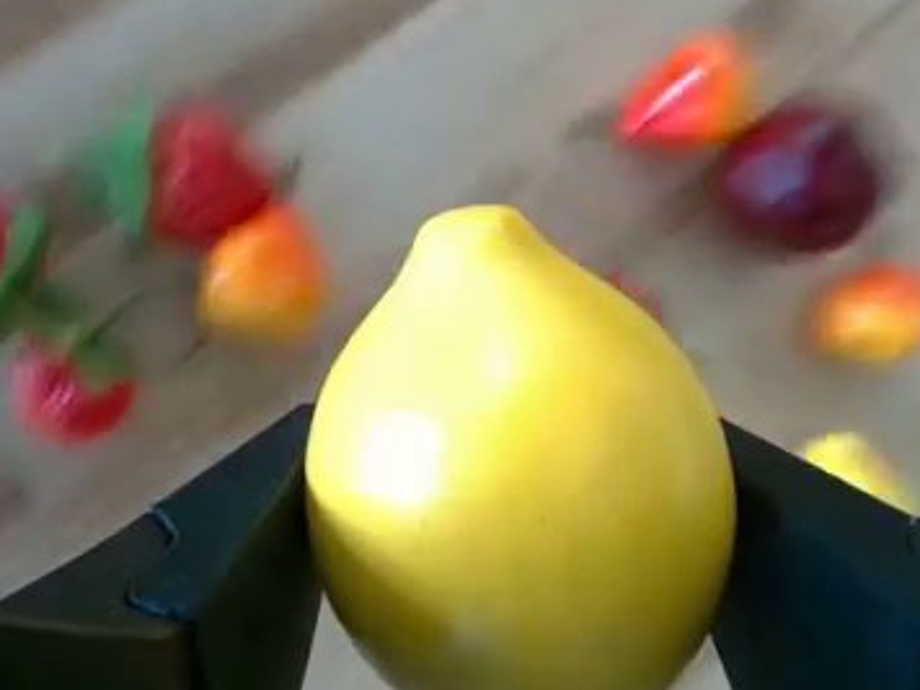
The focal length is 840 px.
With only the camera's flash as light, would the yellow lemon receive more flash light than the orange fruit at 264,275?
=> Yes.
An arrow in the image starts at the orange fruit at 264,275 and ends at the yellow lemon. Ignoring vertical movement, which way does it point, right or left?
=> Right.
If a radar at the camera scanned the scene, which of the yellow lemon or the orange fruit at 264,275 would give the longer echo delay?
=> The orange fruit.
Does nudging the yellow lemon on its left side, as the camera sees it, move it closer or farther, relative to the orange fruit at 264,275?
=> Farther.
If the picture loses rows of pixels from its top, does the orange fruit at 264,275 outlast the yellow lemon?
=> No.
